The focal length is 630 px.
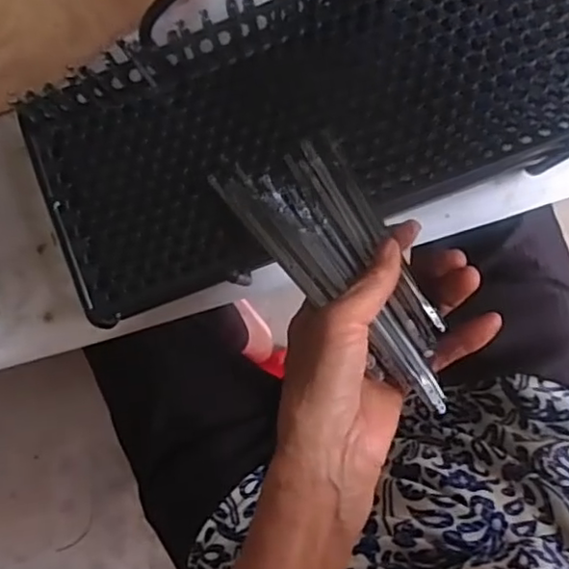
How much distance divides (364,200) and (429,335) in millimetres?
86

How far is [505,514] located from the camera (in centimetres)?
38.4

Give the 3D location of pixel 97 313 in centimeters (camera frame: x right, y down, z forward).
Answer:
(-11.7, 1.8, 39.2)

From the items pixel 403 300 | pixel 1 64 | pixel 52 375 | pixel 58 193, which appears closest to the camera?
pixel 403 300

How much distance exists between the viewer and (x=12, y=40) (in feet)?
1.593

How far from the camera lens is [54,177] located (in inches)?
15.33

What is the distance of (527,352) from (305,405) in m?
0.260

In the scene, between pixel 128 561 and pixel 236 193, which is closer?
pixel 236 193

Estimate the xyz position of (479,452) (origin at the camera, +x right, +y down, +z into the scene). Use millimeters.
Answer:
(137, 118, 443)

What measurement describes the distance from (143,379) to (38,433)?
0.667m

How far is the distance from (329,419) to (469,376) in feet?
0.806

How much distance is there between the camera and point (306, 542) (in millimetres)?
298

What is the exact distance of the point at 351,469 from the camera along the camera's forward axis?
0.297 m

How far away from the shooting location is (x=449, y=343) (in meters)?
0.345

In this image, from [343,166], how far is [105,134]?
14.9 cm

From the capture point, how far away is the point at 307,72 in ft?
1.227

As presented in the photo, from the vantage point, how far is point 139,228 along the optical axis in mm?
382

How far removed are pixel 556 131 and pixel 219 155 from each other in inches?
7.93

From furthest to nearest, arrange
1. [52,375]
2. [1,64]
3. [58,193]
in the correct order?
[52,375], [1,64], [58,193]

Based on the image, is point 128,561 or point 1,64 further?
point 128,561

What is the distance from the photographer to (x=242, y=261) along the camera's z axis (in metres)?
0.379

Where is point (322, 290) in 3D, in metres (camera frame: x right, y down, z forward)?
(0.021, 0.003, 0.348)

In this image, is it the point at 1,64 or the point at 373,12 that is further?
the point at 1,64
